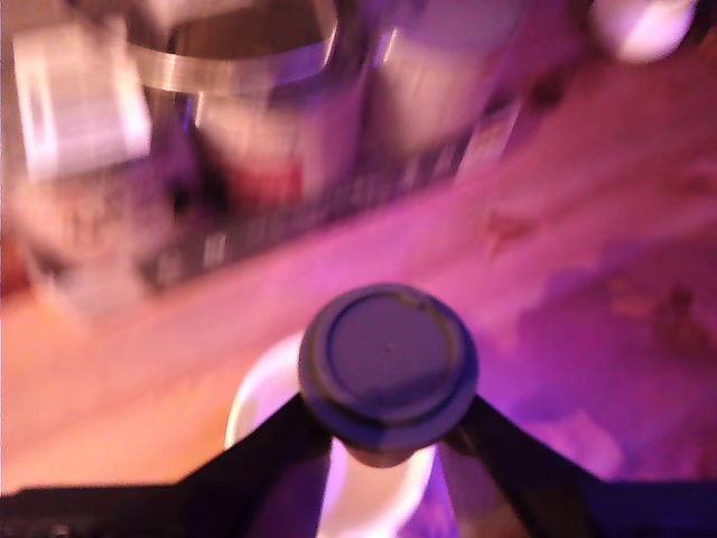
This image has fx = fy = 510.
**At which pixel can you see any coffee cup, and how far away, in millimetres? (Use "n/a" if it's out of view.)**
(251, 409), 205 millimetres

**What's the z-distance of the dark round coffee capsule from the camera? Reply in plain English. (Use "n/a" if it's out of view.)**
That's 90 millimetres.

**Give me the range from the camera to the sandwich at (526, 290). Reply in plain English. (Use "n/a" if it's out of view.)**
n/a

